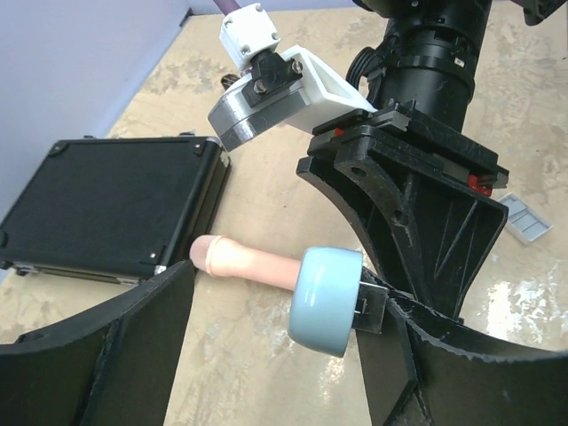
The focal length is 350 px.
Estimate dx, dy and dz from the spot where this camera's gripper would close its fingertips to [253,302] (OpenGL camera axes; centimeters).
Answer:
(-3.3, -7.4, -24.7)

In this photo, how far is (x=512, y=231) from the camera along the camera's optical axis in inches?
14.24

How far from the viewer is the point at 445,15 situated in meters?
0.18

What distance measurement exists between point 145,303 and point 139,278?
0.32m

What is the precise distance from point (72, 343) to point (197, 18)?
85.4 cm

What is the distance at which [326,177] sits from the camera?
20.1 cm

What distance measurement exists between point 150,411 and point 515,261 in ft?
1.21

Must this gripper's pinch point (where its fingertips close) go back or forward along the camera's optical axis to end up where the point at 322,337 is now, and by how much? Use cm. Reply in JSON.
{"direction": "back", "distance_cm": 5.8}

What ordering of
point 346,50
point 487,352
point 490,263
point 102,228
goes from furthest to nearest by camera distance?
point 346,50, point 102,228, point 490,263, point 487,352

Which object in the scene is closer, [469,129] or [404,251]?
[404,251]

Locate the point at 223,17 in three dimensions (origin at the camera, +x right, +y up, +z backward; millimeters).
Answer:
(-144, 429, -741)

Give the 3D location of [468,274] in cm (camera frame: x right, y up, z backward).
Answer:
(10.0, -3.3, -19.2)

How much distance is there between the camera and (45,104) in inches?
21.62

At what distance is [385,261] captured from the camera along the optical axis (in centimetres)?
21.0

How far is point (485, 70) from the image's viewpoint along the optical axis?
49.0 centimetres

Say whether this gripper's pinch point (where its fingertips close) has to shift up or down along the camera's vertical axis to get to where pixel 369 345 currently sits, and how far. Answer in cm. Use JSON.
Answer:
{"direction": "down", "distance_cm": 1.9}

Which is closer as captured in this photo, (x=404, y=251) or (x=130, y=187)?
(x=404, y=251)

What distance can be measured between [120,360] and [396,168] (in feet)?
0.45

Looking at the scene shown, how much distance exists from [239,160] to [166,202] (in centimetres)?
13.7

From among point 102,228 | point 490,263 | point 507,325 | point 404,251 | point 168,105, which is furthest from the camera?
point 168,105

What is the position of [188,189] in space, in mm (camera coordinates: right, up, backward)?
(-124, 32, -424)

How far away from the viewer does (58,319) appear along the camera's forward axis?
0.45 m

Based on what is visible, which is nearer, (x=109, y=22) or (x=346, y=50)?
(x=346, y=50)

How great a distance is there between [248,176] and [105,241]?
20.2cm

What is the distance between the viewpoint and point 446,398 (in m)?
0.06

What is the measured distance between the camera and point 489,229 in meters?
0.19

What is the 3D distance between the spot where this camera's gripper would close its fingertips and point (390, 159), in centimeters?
7.5
